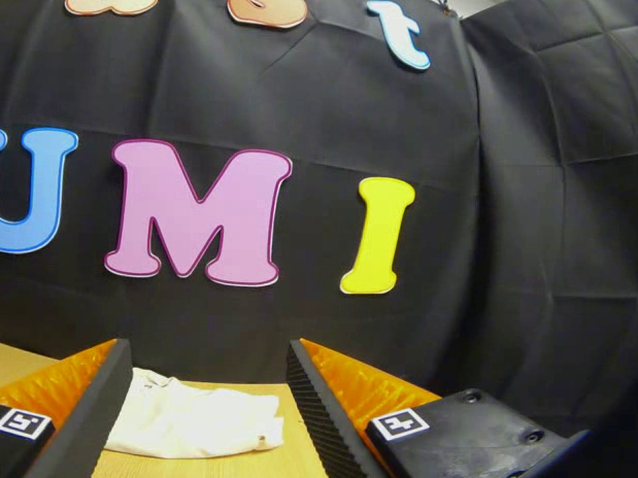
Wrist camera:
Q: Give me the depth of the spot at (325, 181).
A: It's about 71.2 centimetres away.
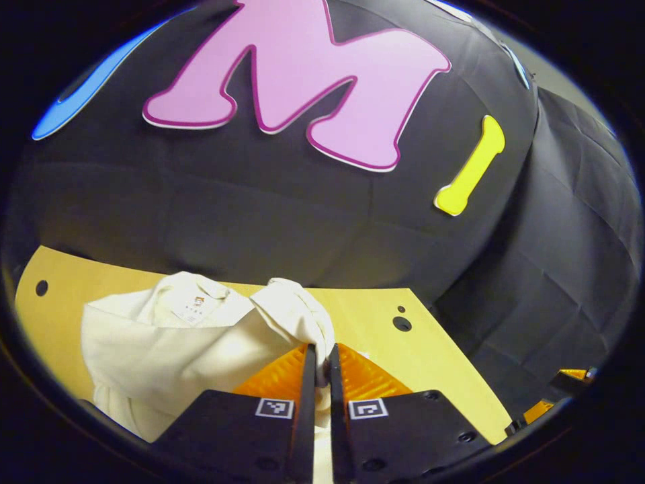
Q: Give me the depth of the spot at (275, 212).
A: It's about 31.5 centimetres away.
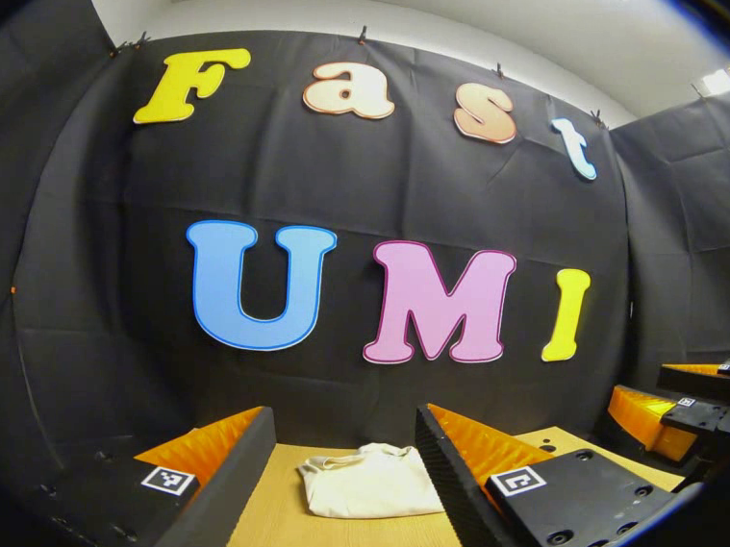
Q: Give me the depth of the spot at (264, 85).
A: It's about 65.8 centimetres away.
